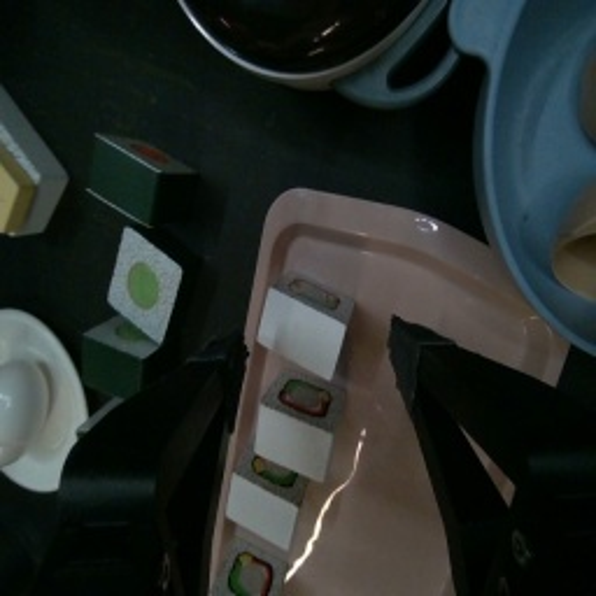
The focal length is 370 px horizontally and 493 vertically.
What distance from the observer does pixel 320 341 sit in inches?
6.64

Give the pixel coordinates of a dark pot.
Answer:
(303, 36)

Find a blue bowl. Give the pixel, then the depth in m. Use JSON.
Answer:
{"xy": [548, 164], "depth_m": 0.162}

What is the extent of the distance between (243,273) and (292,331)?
0.05 m

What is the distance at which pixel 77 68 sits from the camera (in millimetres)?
217

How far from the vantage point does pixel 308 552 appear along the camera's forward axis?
0.23m

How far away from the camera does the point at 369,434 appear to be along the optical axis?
0.21 meters

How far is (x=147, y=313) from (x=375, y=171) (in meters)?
0.14

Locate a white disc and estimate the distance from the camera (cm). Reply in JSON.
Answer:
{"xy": [29, 385], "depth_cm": 22.7}

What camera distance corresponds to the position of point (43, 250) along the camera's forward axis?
245 millimetres

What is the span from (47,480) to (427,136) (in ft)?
1.00

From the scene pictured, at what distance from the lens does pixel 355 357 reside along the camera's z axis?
0.20m

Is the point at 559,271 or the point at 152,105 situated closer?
the point at 559,271

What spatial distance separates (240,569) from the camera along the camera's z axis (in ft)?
0.69

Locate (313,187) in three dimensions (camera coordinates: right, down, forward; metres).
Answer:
(0.008, -0.044, 0.192)

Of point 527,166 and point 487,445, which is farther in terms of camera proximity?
point 527,166

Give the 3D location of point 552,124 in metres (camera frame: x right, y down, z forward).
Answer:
(0.113, -0.058, 0.160)

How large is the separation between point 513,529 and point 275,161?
16.0 centimetres

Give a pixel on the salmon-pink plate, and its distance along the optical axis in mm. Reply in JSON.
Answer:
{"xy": [443, 292], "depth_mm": 185}

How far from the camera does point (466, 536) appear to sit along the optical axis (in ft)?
0.33

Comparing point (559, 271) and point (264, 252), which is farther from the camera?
point (264, 252)
